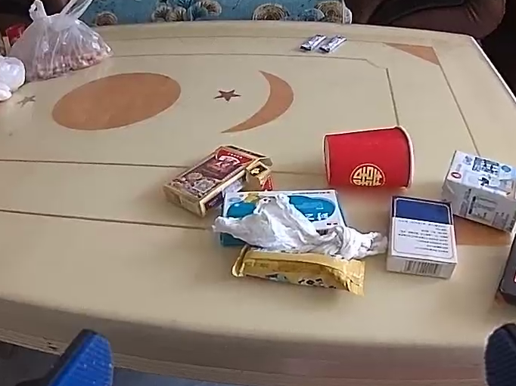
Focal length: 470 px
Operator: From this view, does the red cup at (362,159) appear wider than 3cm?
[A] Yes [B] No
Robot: A
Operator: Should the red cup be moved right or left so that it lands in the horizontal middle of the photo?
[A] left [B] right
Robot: A
